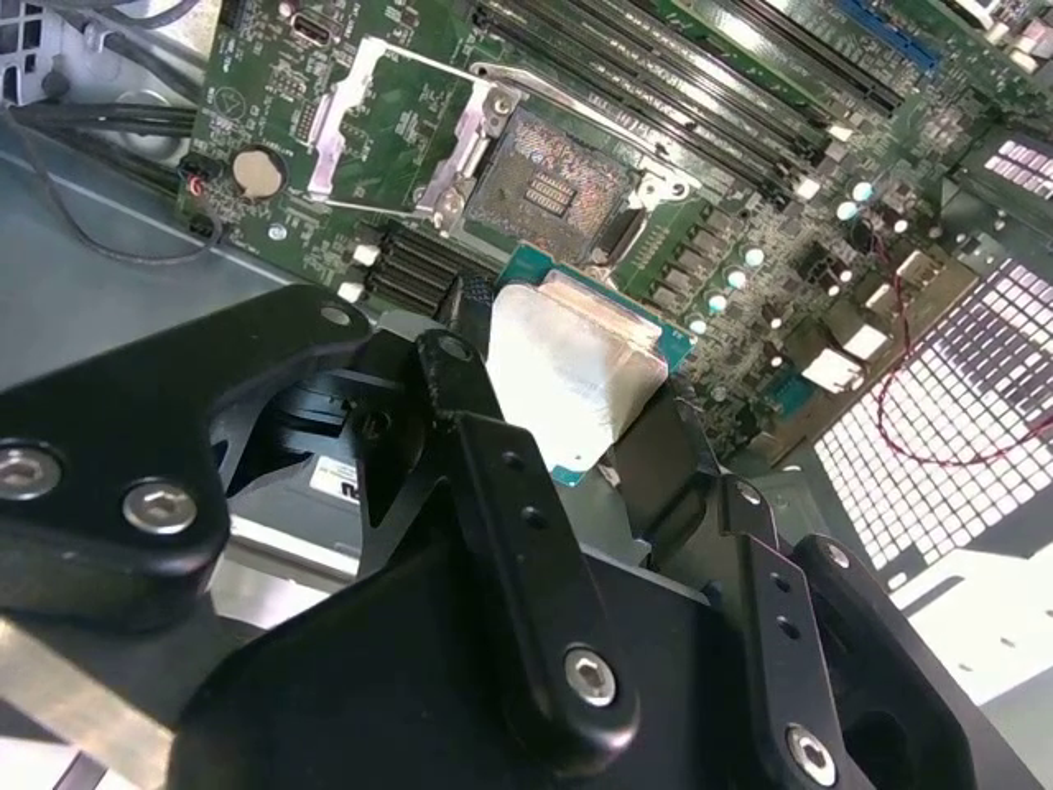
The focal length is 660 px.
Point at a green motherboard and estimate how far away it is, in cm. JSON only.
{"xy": [721, 157], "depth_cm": 26.8}
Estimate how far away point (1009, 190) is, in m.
0.243
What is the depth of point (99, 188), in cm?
28.1
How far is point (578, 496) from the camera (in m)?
0.296
